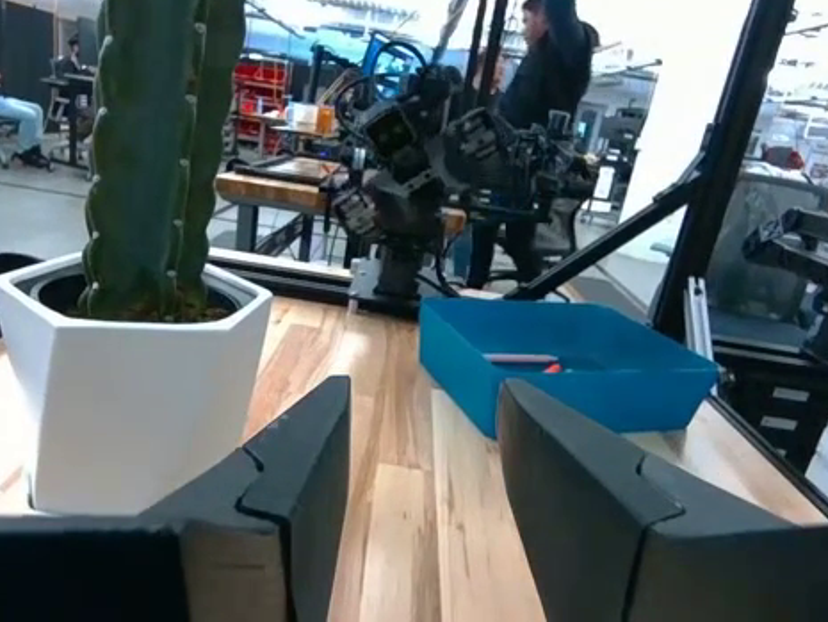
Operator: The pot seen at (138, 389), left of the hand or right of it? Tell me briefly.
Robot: Left!
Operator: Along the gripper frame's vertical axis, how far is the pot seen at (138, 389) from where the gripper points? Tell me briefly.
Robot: It's 3.0 inches down.
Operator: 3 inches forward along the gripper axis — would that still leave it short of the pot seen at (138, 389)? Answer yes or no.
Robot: Yes.
